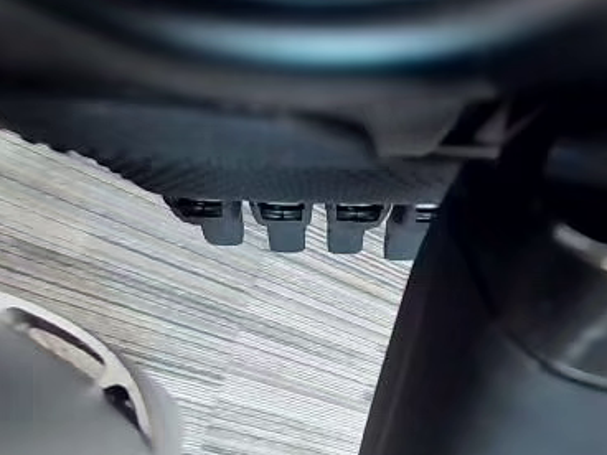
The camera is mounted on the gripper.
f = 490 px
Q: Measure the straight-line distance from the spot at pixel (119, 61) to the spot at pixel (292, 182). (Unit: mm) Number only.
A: 28
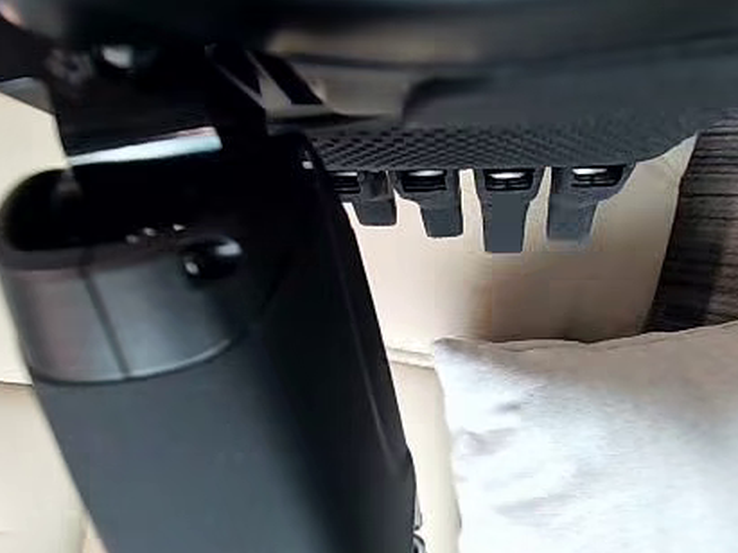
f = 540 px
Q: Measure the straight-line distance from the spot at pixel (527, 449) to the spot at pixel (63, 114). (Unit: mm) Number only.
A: 252
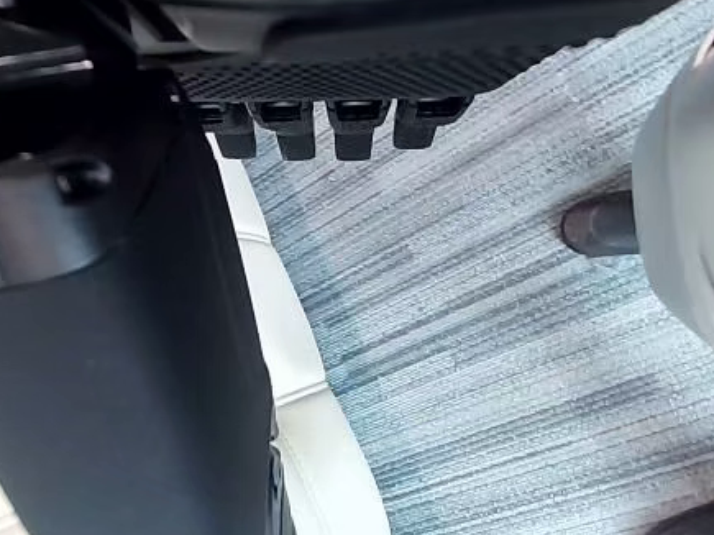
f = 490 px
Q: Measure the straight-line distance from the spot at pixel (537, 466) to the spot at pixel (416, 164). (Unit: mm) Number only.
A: 385
